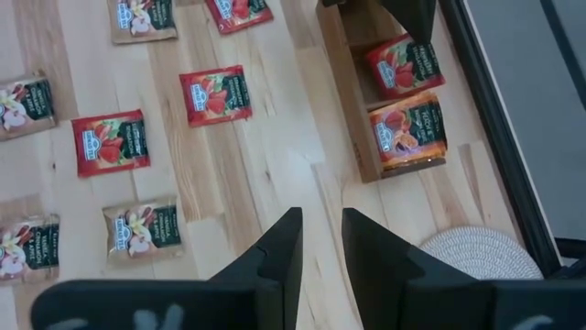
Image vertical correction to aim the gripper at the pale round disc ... down
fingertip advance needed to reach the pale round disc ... 213 millimetres
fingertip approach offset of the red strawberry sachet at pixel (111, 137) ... 222 millimetres
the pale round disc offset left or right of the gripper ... 212 millimetres right
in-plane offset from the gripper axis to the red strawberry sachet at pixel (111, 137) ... 215 millimetres left, 30 millimetres down
